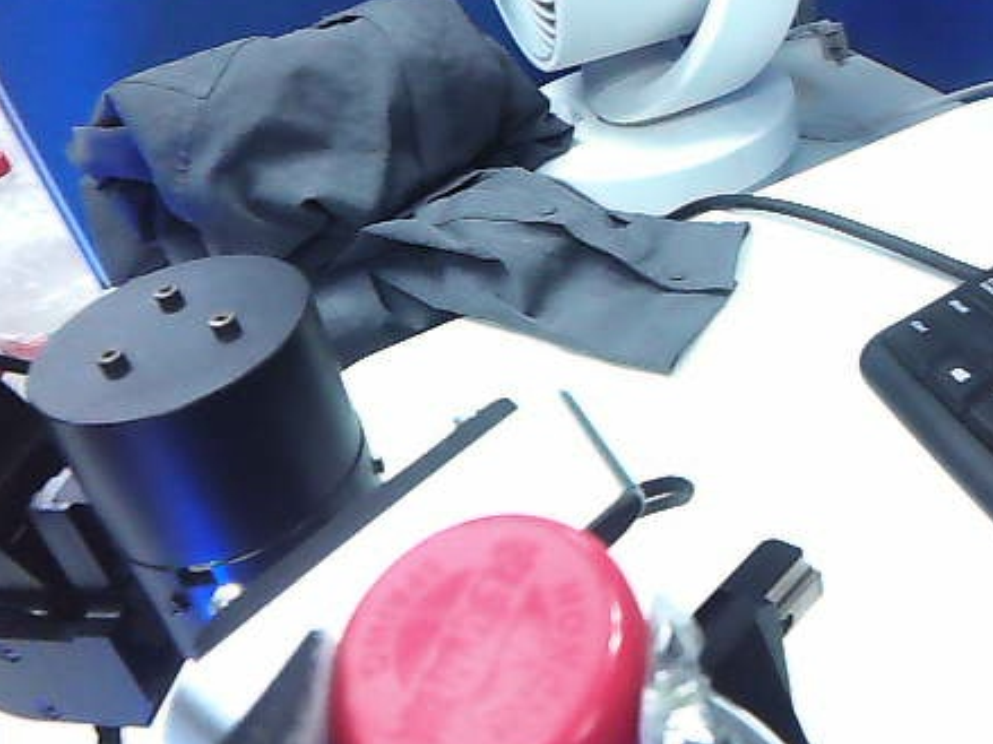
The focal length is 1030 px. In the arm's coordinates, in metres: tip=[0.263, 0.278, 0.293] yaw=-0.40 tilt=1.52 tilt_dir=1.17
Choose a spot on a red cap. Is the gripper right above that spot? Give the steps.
Red cap: at (494, 665)
Going straight down, the gripper lands at: (489, 654)
Offset right in the image ≈ 0.002 m
Offset up in the image ≈ -0.004 m
Image right, in the arm's axes = (cos(yaw), sin(yaw)) = (cos(-0.40), sin(-0.40)) = (0.921, -0.389)
Image up, in the arm's axes = (-sin(yaw), cos(yaw)) = (0.389, 0.921)
Move = offset right × image right + offset up × image up = 0.002 × (0.921, -0.389) + (-0.004) × (0.389, 0.921) = (0.000, -0.004) m
Goal = tip + move = (0.263, 0.278) + (0.000, -0.004) = (0.263, 0.274) m
Length of the move = √(0.000² + (-0.004)²) = 0.004 m
Lined up (within 0.02 m)? 0.004 < 0.02, so yes
